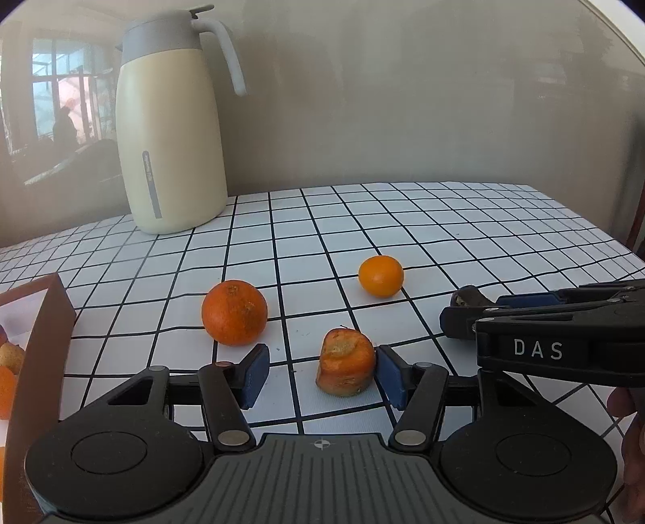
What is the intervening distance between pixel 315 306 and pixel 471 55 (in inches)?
19.70

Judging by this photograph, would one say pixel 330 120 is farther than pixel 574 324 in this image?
Yes

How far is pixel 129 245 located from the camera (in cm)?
30.4

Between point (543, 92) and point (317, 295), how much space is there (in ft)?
2.075

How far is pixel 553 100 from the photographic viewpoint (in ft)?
1.358

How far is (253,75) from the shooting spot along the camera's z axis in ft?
1.141

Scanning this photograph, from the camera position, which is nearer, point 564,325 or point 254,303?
point 564,325

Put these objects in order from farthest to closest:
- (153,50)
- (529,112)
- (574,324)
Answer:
(529,112)
(153,50)
(574,324)

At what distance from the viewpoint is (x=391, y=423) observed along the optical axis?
0.137 meters

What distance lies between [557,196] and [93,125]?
95.3 cm

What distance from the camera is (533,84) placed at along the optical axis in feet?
1.291

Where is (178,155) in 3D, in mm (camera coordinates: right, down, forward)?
(-153, -131, 277)

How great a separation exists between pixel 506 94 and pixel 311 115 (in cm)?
37.3

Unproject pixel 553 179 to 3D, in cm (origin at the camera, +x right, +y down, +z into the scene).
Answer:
(53.7, -22.9, 52.0)

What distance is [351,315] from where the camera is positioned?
0.677 feet

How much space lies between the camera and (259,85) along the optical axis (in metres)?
0.358

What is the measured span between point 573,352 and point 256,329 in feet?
0.526

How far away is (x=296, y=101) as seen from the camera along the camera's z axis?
38.1 centimetres

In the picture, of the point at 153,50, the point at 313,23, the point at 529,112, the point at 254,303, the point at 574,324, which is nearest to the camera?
the point at 574,324

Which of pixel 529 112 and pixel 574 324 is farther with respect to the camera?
pixel 529 112

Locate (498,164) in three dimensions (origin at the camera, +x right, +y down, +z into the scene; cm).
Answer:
(34.3, -22.2, 48.4)

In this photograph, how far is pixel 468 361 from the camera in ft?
0.545

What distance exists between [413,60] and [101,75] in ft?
1.592
